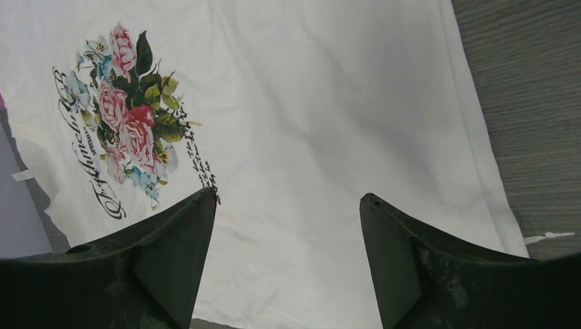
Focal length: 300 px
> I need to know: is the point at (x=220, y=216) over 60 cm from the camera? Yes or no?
no
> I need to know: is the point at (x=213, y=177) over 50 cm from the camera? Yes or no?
no
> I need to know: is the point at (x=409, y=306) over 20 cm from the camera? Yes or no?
no
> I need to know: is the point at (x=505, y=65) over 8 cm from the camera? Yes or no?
yes
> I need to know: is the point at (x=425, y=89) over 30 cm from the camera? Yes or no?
no
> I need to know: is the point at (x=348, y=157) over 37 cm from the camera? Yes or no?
no
